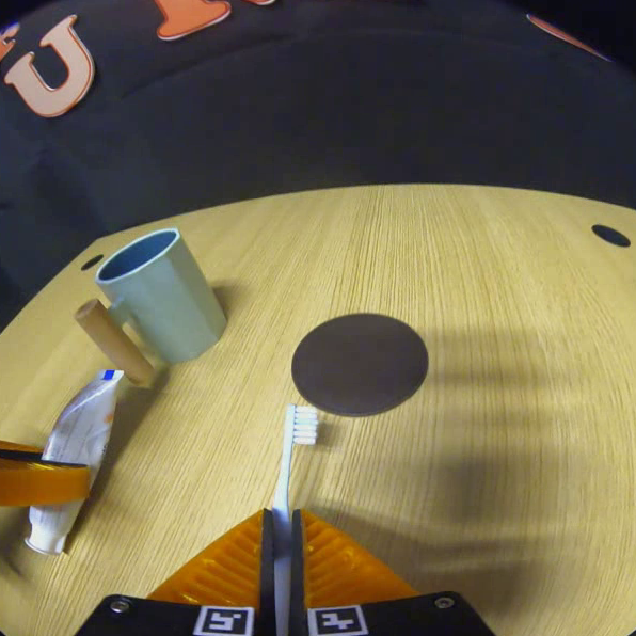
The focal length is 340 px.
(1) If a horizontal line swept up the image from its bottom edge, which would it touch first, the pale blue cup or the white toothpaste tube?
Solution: the white toothpaste tube
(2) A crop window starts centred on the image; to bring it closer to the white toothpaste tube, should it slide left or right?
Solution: left
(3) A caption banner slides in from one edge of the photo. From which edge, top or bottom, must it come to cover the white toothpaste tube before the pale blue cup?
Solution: bottom
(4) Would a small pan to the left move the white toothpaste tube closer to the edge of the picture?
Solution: no
